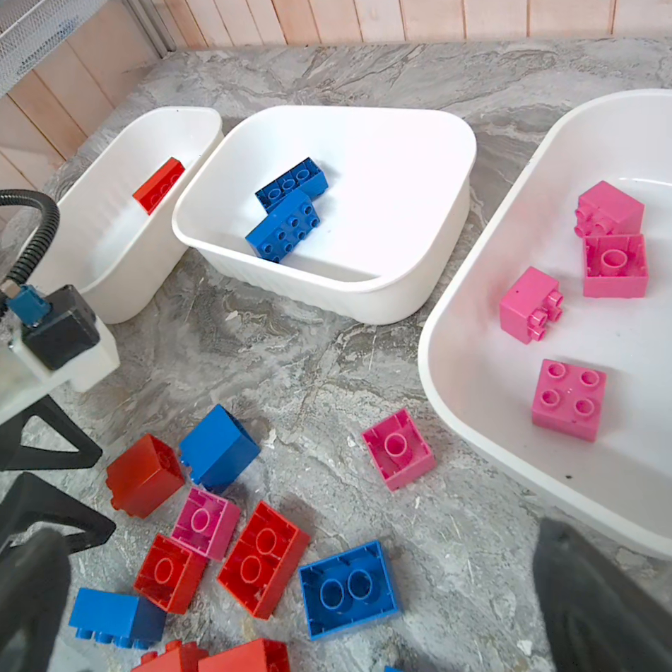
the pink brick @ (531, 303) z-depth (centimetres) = 29
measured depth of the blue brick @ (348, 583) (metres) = 0.25
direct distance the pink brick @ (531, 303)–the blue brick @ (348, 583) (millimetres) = 182
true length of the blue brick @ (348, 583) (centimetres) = 5
